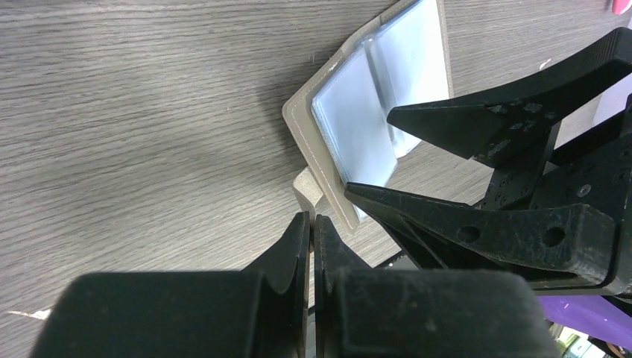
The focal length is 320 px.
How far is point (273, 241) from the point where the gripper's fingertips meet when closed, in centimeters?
7.7

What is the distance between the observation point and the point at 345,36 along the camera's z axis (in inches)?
7.64

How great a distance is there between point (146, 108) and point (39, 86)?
3.7 centimetres

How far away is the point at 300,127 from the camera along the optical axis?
17.1 cm

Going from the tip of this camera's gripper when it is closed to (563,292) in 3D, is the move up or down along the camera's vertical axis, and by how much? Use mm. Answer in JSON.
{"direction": "down", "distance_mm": 22}

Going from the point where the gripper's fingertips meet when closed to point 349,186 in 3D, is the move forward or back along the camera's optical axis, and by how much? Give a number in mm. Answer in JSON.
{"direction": "forward", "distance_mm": 41}

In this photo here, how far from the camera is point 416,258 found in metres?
0.19

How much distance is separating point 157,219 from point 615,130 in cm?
22.3

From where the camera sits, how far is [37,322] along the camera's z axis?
0.15 m

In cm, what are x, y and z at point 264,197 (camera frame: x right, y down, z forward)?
(-3.2, 1.1, 20.1)

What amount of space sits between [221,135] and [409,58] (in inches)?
5.48

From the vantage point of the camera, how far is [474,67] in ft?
0.95

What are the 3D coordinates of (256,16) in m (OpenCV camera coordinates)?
(-0.030, -0.081, 0.159)

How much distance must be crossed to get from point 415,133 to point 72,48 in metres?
0.19

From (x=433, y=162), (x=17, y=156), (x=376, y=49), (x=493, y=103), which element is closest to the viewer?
(x=17, y=156)

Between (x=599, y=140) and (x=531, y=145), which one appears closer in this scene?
(x=599, y=140)

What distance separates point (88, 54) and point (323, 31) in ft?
0.38

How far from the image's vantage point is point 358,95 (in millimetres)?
194

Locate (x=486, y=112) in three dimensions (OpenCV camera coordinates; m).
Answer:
(0.092, -0.036, 0.174)

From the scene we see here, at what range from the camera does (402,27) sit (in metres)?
0.21

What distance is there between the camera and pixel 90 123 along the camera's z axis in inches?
5.24

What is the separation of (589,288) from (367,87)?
5.70 inches

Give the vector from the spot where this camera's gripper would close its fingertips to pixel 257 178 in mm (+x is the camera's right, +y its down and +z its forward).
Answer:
(-32, -19, 43)

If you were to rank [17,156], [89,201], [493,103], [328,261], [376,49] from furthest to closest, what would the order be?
1. [376,49]
2. [493,103]
3. [89,201]
4. [17,156]
5. [328,261]

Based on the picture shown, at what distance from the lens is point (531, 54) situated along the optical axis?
34.6 centimetres

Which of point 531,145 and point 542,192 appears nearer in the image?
point 542,192

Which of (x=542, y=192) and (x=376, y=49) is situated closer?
(x=542, y=192)
